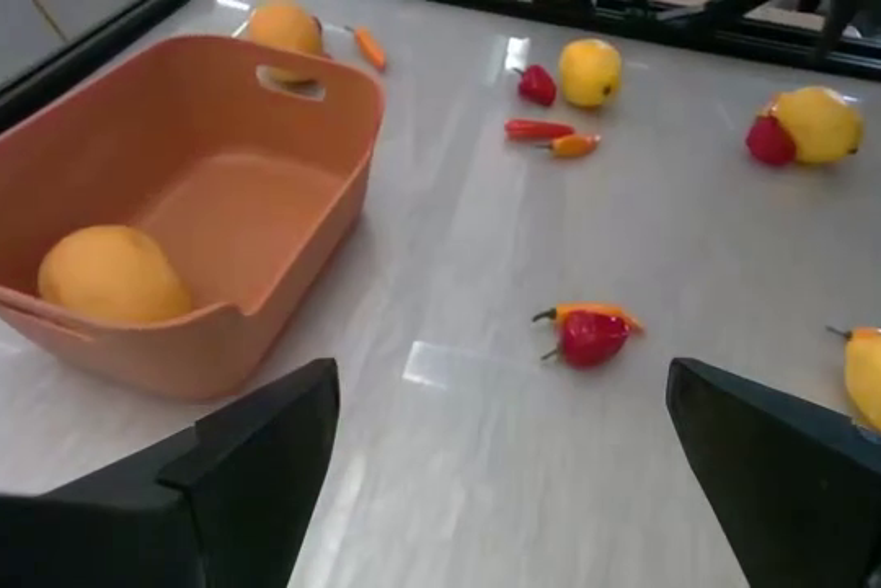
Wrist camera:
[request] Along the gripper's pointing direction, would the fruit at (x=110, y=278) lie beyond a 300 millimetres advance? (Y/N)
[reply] N
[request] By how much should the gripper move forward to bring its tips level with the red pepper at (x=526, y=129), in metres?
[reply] The along-axis distance from the fingertips to the red pepper at (x=526, y=129) works out to 0.331 metres.
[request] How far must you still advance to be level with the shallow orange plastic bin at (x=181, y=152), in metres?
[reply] Only counting the approach direction, the shallow orange plastic bin at (x=181, y=152) is forward of the fingertip plane by 0.254 metres.
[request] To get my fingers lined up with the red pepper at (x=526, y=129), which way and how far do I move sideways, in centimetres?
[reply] Lining my fingers up with the red pepper at (x=526, y=129) takes a sideways move of 4.2 centimetres right.
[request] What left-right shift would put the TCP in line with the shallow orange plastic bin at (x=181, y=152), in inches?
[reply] The lateral move that lines the hand up with the shallow orange plastic bin at (x=181, y=152) is 7.4 inches left.
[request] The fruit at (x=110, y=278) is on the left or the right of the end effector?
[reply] Relative to the gripper, the fruit at (x=110, y=278) is on the left.
